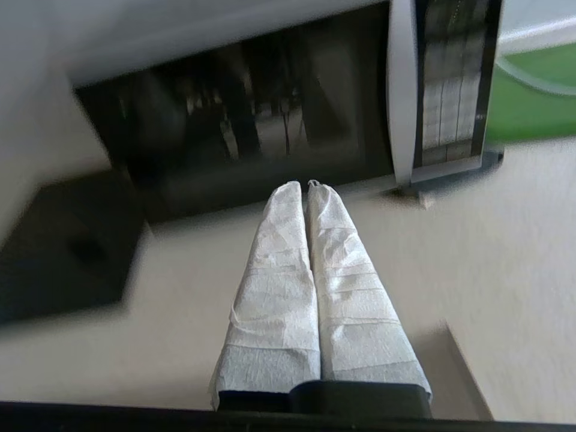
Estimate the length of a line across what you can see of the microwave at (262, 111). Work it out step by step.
Physical size ≈ 50.0 cm
Opposite edges: (83, 111), (486, 111)
Apparent size = 486 - 83 = 403 px
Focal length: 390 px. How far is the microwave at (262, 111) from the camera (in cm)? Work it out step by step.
Depth = focal length × physical size / apparent size = 390 × 50.0 / 403 = 48.4 cm
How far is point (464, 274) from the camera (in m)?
0.44
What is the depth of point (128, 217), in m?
0.65
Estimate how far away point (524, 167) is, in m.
0.53
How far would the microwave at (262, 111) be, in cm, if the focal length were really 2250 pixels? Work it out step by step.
Depth = focal length × physical size / apparent size = 2250 × 50.0 / 403 = 279.2 cm
